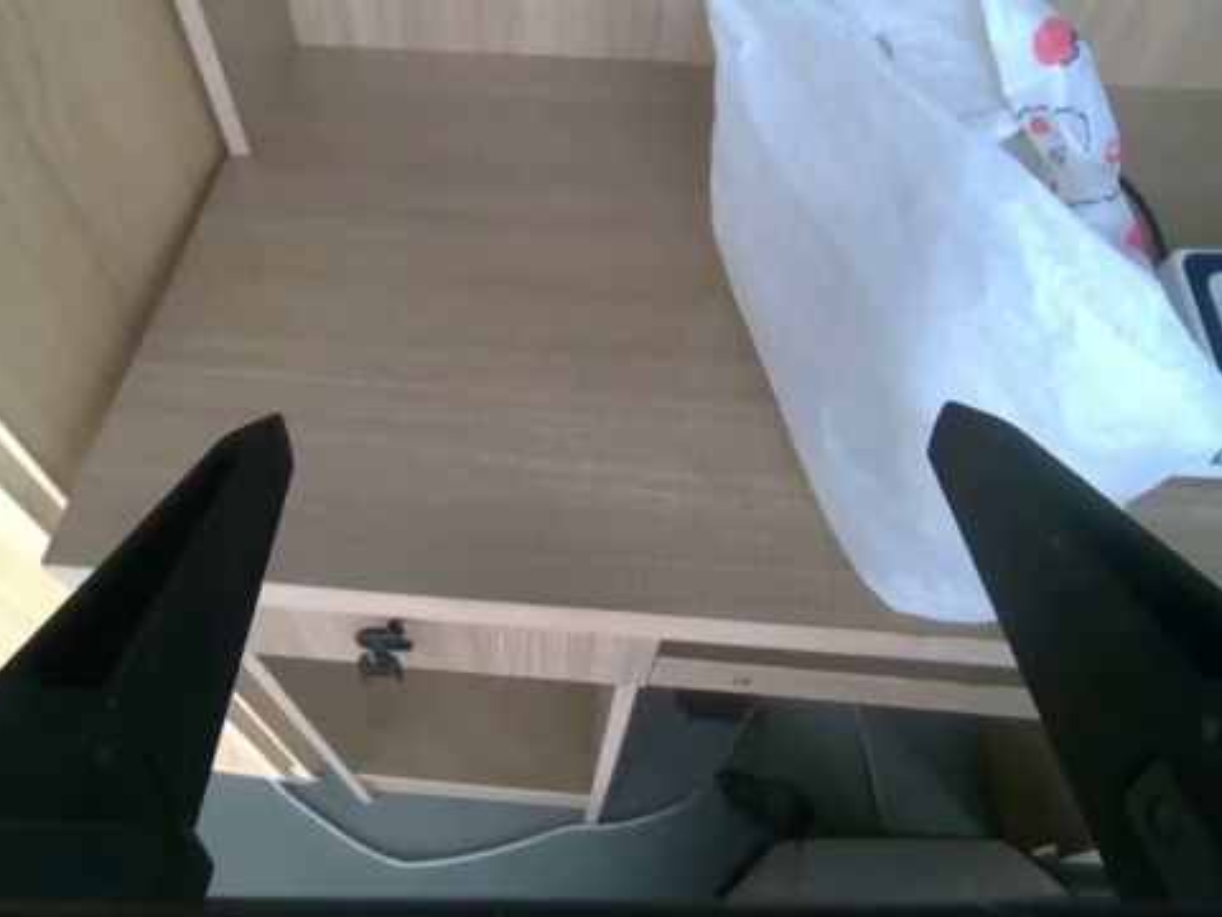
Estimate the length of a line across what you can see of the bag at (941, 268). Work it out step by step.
Real span ≈ 20.2 cm
Endpoints: (760, 352), (1116, 188)
Apparent span = √((1116 - 760)² + (352 - 188)²) = 392 px
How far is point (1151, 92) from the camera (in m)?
0.651
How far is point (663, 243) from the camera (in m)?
0.551
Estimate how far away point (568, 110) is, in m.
0.633
